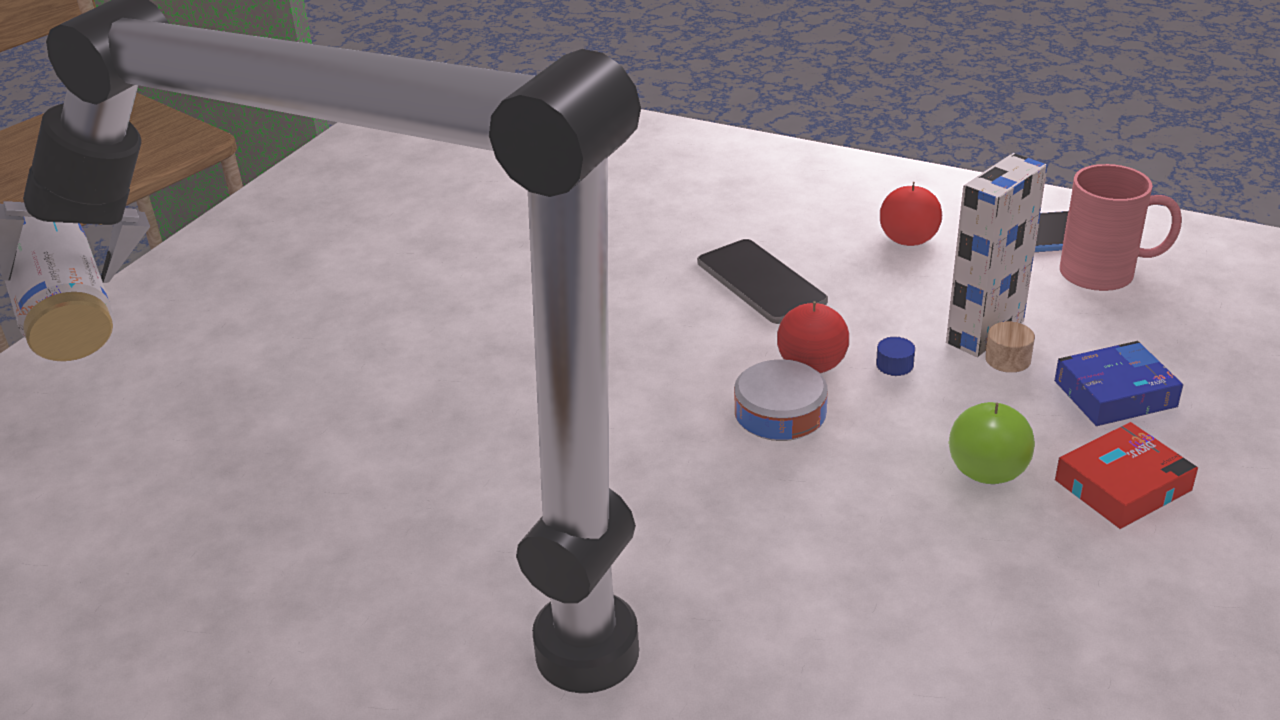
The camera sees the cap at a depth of 129 centimeters.
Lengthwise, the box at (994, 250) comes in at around 19 centimeters.
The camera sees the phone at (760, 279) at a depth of 143 centimeters.
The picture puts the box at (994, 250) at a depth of 125 centimeters.
